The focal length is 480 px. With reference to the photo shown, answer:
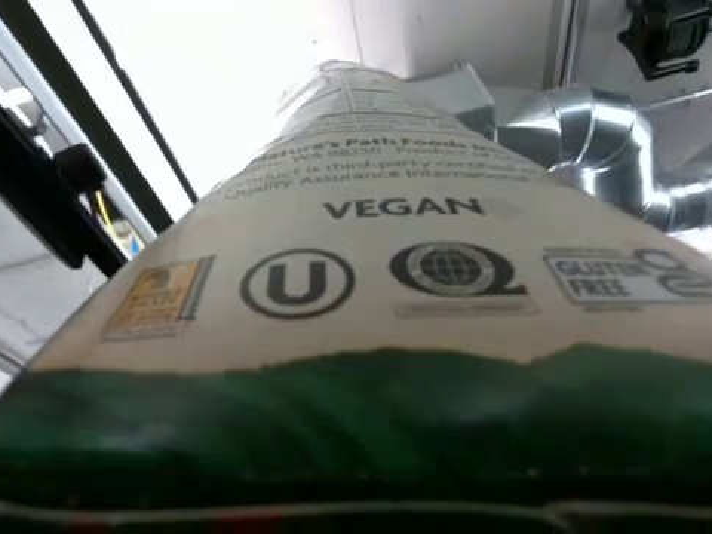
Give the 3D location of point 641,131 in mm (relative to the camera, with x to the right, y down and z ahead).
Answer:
(1061, -507, 1895)

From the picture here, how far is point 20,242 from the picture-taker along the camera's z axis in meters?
1.770

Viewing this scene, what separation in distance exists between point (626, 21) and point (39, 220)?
1.911 metres

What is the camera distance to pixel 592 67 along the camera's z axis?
5.949 feet

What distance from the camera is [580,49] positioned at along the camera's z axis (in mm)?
1745

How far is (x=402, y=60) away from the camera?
159.3 centimetres

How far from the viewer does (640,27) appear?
1.532 meters

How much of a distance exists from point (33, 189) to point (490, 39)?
1535mm

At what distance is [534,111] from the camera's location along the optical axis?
1.669 meters

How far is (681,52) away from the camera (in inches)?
60.74

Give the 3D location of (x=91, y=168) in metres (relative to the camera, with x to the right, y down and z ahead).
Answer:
(-0.310, -0.116, 0.538)

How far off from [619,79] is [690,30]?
397mm

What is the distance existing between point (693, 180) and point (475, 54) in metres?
1.358

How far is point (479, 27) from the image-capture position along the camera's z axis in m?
1.594

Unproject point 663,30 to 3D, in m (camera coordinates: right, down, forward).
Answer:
(0.885, -0.684, 1.473)

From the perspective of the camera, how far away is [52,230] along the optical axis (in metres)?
0.527
